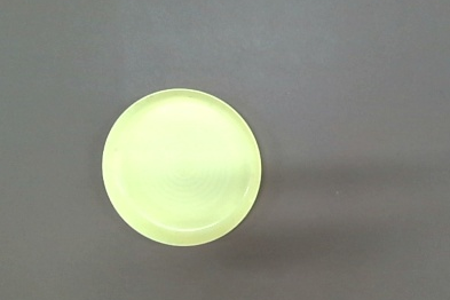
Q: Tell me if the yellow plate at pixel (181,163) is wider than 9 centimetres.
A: yes
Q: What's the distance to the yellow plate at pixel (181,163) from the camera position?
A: 53.5 centimetres
